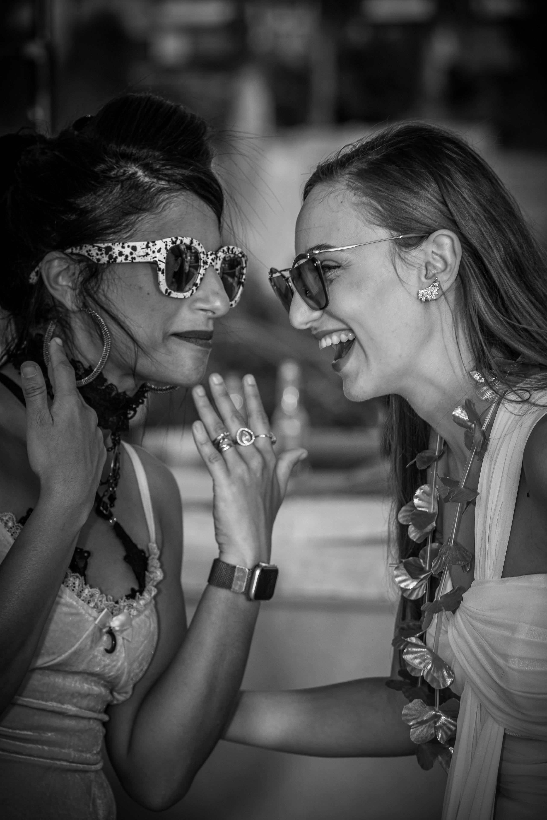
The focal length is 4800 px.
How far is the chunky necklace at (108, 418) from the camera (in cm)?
420.0
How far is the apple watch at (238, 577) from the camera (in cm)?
420.0
